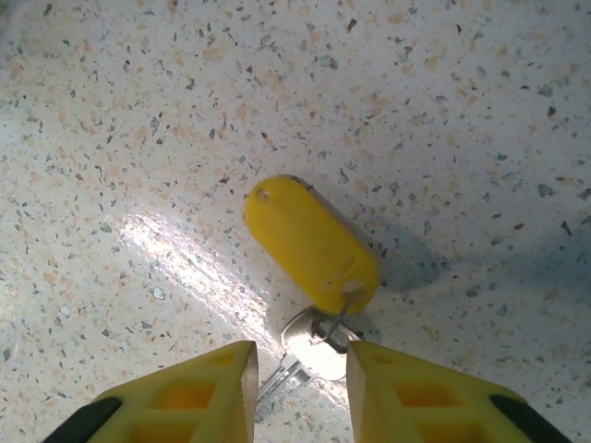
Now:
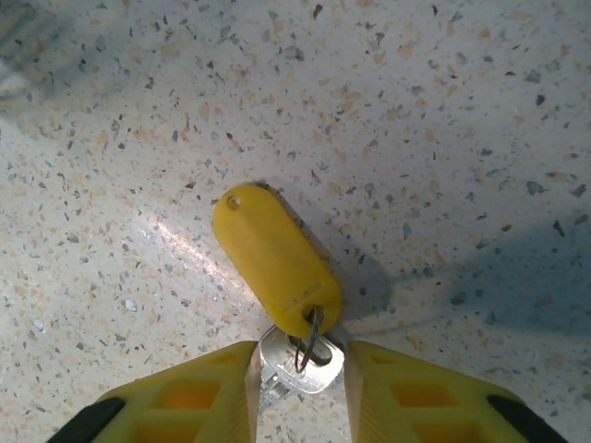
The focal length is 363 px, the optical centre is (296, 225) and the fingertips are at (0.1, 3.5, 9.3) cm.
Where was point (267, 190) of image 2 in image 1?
[299, 183]
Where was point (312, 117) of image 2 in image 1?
[343, 120]
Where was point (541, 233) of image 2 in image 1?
[550, 232]
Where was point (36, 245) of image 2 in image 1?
[69, 233]
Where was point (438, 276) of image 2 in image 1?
[455, 270]
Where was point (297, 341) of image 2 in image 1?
[319, 329]
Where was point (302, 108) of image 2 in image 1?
[334, 112]
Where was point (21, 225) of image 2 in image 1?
[55, 214]
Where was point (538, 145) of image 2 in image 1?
[549, 152]
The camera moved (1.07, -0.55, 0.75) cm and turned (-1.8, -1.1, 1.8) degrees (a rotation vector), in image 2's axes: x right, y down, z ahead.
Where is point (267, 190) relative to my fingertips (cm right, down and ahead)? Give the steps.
In image 1: (299, 183)
Lens distortion: small
With the camera's turn undone = (299, 183) rotated by (1.8, 1.1, -1.8) degrees = (304, 171)
Shift in x = 304 - 267 = 37 px
Pixels from centre = 304 - 296 = 8 px
Depth = (focal length · move right - pixels from centre · move ahead) / shift = (363 · 1.07 - 8 · 0.75) / 37 = (388.41 - 6) / 37 = 382.41 / 37 = 10.3 cm
Right of the camera = (x - centre x) · depth / focal length = (267 - 296) · 10.3 / 363 = -0.8 cm
Down from the camera = (y - centre y) · depth / focal length = (190 - 225) · 10.3 / 363 = -1.0 cm
Offset = (right, down, depth) - fingertips = (-0.8, -1.0, 10.3) - (0.1, 3.5, 9.3) = (-0.9, -4.5, 1.0) cm
Would closing now pinch that exact spot? no
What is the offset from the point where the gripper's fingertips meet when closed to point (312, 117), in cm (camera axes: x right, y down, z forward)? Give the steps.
In image 1: (343, 120)
Lens distortion: small
With the camera's turn undone = (343, 120) rotated by (1.8, 1.1, -1.8) degrees = (347, 106)
Shift in x = 347 - 312 = 35 px
Pixels from centre = 347 - 296 = 51 px
Depth = (focal length · move right - pixels from centre · move ahead) / shift = (363 · 1.07 - 51 · 0.75) / 35 = (388.41 - 38.25) / 35 = 350.16 / 35 = 10.0 cm
Right of the camera = (x - centre x) · depth / focal length = (312 - 296) · 10.0 / 363 = 0.4 cm
Down from the camera = (y - centre y) · depth / focal length = (117 - 225) · 10.0 / 363 = -3.0 cm
Offset = (right, down, depth) - fingertips = (0.4, -3.0, 10.0) - (0.1, 3.5, 9.3) = (0.3, -6.5, 0.7) cm
Would closing now pinch that exact spot? no
